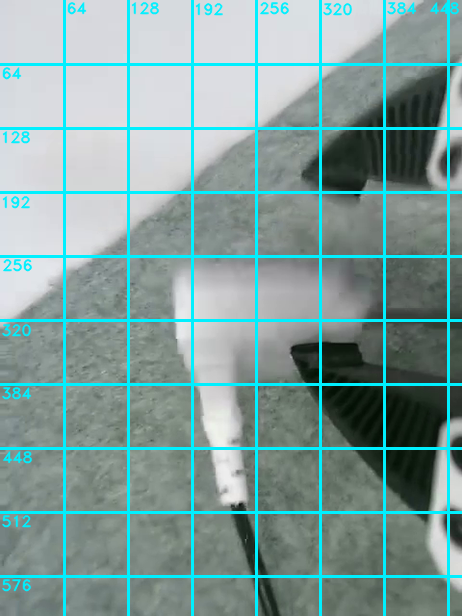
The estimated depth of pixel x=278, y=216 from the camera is 20.6 centimeters.
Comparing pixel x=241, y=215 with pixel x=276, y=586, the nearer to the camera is pixel x=276, y=586.
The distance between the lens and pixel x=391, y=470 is 8.5 centimeters.
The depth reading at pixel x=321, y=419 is 14.5 centimeters.
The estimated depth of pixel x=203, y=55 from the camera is 21.5 centimeters.
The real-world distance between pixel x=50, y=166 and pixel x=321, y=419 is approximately 15.2 centimeters.
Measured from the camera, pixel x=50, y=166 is 18.8 centimeters away.
